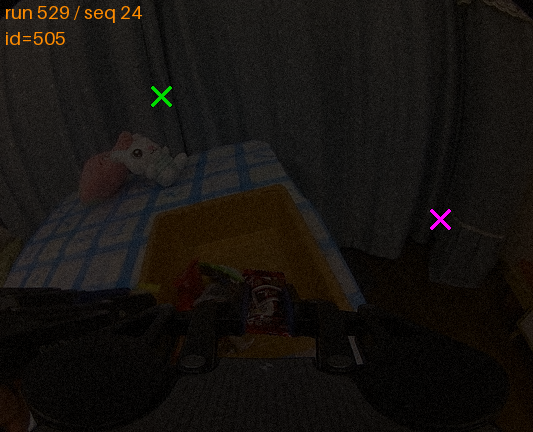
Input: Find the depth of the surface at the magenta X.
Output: 110.2 cm.
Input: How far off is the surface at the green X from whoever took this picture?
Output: 65.5 cm.
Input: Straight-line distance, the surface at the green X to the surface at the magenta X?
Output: 139.2 cm.
